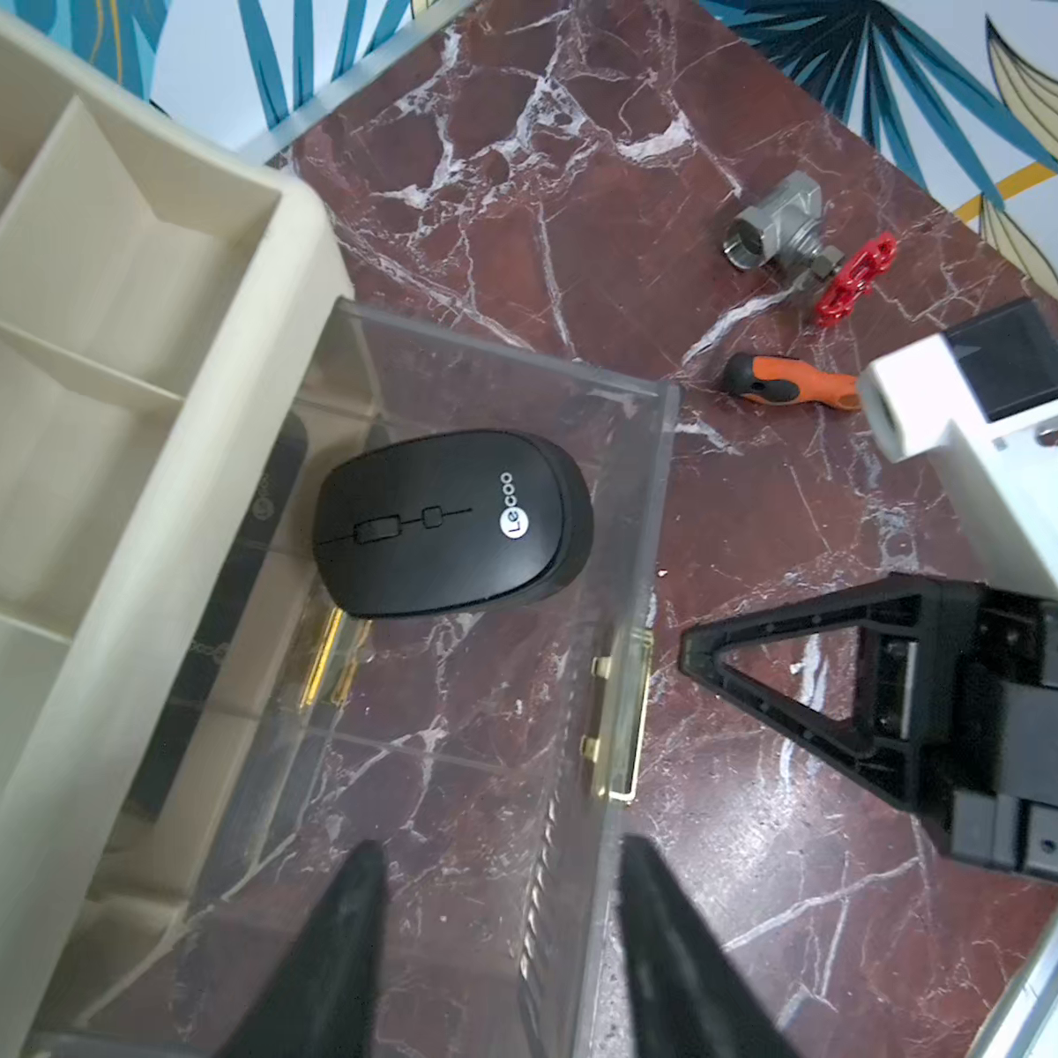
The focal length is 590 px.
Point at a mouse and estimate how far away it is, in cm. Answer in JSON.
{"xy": [451, 519], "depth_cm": 19.5}
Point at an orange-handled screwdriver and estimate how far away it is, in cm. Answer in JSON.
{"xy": [769, 380], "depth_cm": 39.8}
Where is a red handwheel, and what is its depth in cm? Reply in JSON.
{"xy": [875, 258], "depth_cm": 38.4}
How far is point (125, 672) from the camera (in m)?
0.122
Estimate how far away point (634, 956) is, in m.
0.078
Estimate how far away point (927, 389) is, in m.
0.183
